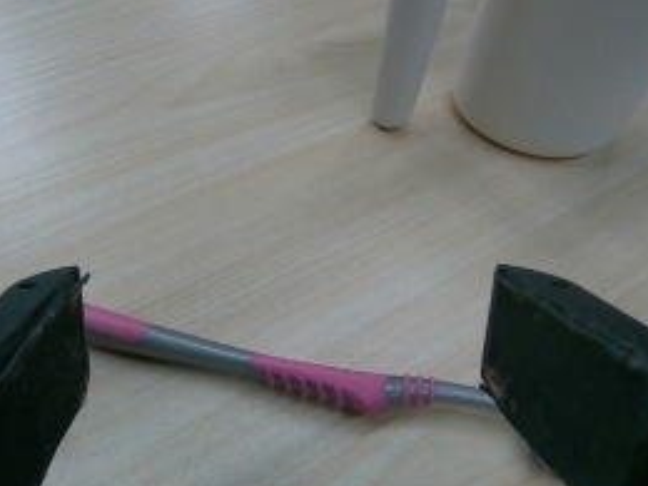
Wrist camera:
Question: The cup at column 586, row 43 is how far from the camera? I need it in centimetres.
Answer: Its depth is about 20.1 centimetres.

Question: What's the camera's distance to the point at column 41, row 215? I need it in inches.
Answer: It's 7.2 inches away.

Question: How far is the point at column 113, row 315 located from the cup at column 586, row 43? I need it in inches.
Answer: Best guess: 7.2 inches.

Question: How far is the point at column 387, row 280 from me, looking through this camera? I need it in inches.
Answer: Roughly 7.3 inches from the viewpoint.

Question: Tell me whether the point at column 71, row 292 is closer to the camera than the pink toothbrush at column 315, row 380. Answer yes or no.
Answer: yes

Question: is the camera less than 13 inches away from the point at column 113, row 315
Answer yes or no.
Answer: yes

